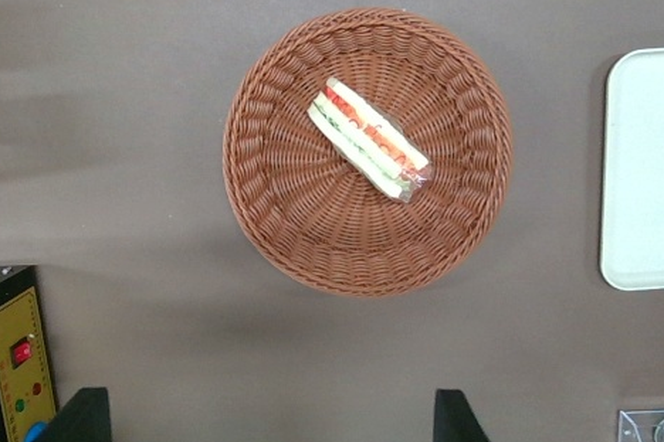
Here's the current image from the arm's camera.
The sandwich at (369, 138) and the round reddish-brown basket at (273, 87) are 12.7 centimetres apart.
In reality, the sandwich is 5.0 centimetres wide.
The span of the round reddish-brown basket from edge to edge is 29.1 centimetres.
The round reddish-brown basket is at a depth of 57.0 centimetres.
The distance between the lens and the yellow panel is 59.3 centimetres.
